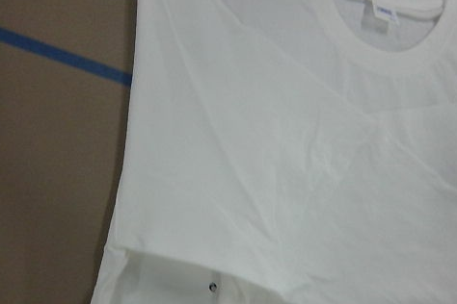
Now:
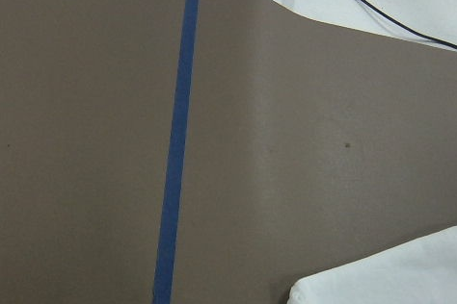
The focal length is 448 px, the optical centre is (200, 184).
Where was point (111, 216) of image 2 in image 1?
out of view
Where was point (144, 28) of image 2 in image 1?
out of view
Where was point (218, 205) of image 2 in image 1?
out of view
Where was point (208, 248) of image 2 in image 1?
out of view
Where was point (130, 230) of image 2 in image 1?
out of view
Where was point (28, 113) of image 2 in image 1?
out of view
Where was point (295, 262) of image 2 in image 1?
out of view
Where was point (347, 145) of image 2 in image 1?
out of view
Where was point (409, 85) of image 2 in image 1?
out of view
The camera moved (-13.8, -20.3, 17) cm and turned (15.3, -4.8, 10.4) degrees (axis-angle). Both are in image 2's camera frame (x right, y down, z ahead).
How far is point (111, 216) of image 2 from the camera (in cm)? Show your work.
In image 1: out of view, so can't triangulate
Depth ≈ 25.7 cm
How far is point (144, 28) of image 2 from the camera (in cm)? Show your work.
In image 1: out of view, so can't triangulate
Depth ≈ 32.4 cm
